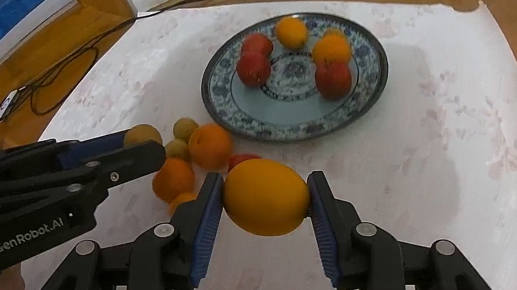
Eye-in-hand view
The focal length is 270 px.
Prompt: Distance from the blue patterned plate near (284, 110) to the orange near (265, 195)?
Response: About 13.6 cm

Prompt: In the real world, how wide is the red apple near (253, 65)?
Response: About 3.2 cm

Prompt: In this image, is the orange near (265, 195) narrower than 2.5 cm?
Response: No

